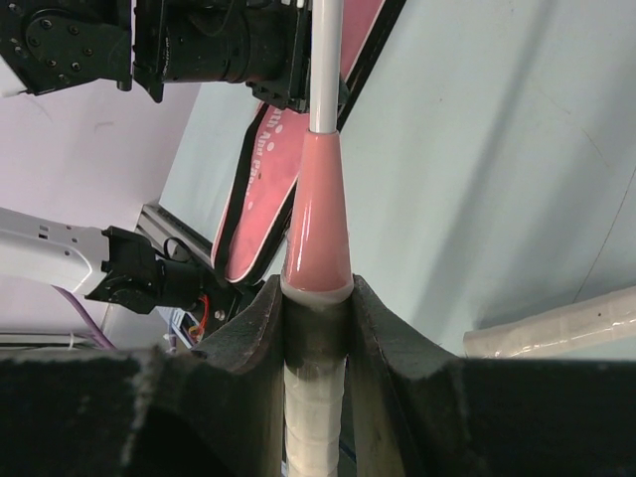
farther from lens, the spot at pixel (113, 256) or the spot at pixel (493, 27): the spot at pixel (113, 256)
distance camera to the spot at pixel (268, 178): 18.7 in
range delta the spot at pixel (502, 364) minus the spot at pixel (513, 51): -10.7 in
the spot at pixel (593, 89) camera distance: 10.3 in
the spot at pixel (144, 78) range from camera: 10.8 in
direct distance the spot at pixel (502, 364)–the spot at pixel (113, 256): 18.6 in
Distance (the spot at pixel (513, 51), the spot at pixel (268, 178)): 11.2 in
